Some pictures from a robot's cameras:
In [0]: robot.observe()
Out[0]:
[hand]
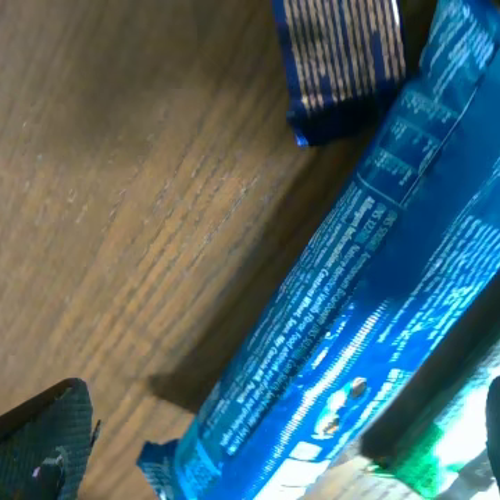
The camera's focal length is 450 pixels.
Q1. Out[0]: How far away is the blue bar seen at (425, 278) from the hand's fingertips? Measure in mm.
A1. 48 millimeters.

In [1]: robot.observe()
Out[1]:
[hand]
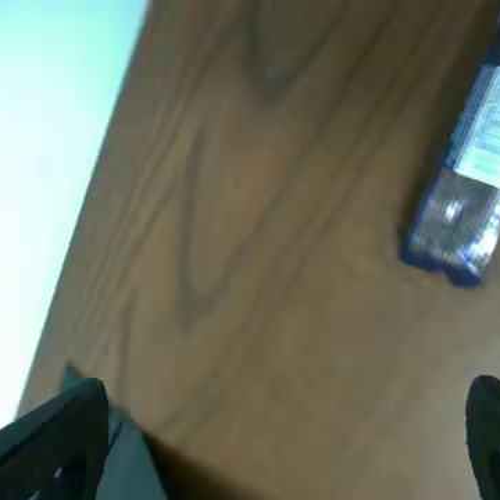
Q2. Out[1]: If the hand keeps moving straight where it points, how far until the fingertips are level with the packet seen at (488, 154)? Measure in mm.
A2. 95 millimeters.

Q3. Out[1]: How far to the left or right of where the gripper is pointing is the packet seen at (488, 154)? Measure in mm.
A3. 76 millimeters right.

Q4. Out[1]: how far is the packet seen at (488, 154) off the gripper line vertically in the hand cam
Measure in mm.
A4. 33 millimeters up.

